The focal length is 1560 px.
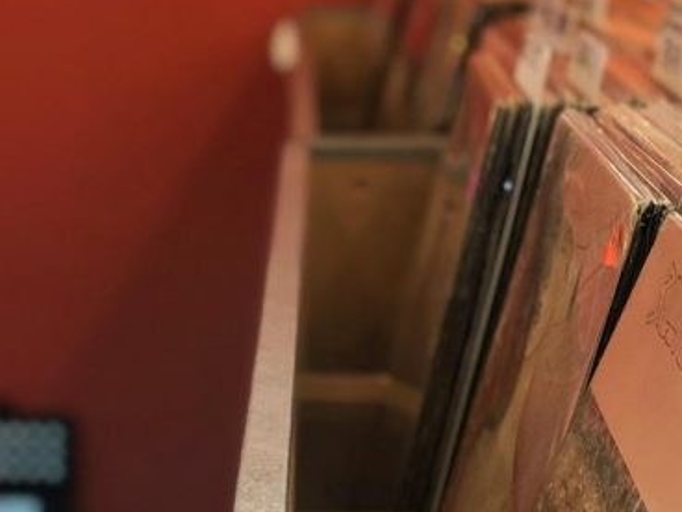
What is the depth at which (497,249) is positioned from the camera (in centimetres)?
123

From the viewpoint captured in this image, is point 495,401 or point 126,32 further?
point 126,32

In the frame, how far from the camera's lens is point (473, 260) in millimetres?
1257

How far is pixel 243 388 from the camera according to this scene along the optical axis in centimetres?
313

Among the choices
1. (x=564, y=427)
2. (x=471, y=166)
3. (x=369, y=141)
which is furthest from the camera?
(x=369, y=141)

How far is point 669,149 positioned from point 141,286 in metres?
2.24

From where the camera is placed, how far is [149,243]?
3.09m

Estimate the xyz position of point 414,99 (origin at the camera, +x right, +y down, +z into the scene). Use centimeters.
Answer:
(11, -22, 226)

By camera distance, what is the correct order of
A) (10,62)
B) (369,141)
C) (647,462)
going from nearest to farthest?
(647,462)
(369,141)
(10,62)

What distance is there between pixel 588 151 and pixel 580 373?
18 cm

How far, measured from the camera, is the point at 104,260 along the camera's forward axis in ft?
10.1

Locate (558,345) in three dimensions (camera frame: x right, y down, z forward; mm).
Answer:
(138, 57, 981)

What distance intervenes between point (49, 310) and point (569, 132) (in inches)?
84.7

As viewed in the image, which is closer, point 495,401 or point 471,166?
point 495,401

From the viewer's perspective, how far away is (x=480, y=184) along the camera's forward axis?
4.07 feet

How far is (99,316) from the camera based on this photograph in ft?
10.2

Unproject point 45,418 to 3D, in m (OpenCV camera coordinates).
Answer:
(-0.59, 0.33, 3.14)

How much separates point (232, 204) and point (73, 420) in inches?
21.7

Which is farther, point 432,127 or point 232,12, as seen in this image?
point 232,12

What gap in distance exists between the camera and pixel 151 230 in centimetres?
308

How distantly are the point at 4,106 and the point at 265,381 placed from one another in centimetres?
208

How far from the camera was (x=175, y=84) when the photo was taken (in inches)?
119

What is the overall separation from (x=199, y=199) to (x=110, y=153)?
191 millimetres
